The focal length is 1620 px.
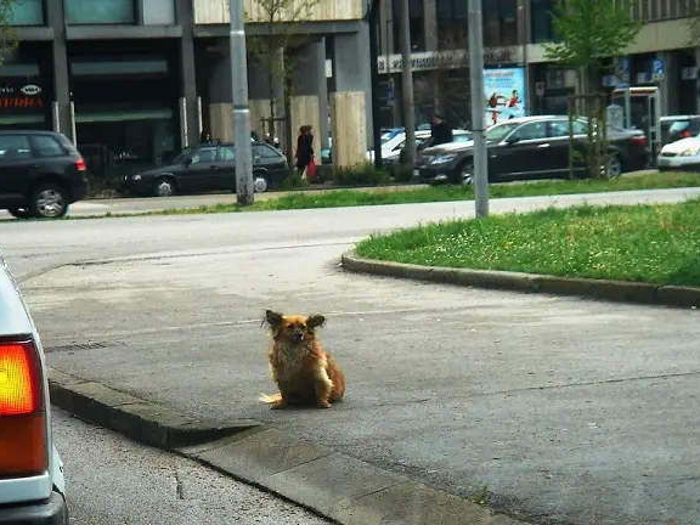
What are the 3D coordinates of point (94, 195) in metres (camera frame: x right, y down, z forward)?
(-6.39, -1.68, 40.45)

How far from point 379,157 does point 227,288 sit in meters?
28.4

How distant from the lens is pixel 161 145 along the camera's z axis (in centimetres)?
4487

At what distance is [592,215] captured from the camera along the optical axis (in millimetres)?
19024

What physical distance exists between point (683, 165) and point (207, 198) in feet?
38.7

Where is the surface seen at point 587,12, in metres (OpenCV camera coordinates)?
(4.99, -5.25, 34.20)

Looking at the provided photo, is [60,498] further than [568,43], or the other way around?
[568,43]

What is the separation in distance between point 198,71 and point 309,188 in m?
6.51

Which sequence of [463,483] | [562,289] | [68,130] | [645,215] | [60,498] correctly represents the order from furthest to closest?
1. [68,130]
2. [645,215]
3. [562,289]
4. [463,483]
5. [60,498]

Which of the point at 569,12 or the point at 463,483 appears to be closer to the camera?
the point at 463,483

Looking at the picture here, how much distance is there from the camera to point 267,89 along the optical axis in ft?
158

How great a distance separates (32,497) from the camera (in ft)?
10.3

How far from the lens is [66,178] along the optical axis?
29636 millimetres

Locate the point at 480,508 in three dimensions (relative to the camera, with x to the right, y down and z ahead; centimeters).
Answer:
(45, 85, 561)

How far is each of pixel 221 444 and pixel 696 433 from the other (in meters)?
2.11

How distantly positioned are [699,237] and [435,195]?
51.3ft

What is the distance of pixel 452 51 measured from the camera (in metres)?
77.8

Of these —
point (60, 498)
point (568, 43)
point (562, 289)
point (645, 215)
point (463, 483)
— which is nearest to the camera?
point (60, 498)

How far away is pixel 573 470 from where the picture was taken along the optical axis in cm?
617

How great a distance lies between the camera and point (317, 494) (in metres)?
6.32

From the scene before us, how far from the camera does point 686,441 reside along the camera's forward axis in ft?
21.8

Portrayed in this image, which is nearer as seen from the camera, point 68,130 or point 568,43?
point 568,43

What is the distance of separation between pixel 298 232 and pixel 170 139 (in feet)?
76.3
